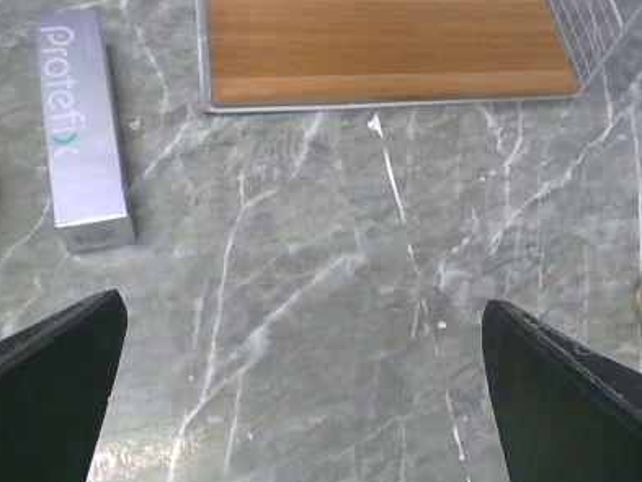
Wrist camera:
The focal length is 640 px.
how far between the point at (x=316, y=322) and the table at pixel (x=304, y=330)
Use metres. 0.009 meters.
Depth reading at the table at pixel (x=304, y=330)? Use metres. 0.410 meters.
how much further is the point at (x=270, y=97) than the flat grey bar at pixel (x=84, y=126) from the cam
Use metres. 0.062 meters.
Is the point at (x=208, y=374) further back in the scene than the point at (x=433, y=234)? No.
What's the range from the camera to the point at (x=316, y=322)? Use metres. 0.413 meters.
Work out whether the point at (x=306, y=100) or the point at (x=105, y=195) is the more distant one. The point at (x=306, y=100).
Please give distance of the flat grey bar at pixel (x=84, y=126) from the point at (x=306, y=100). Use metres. 0.159 meters.
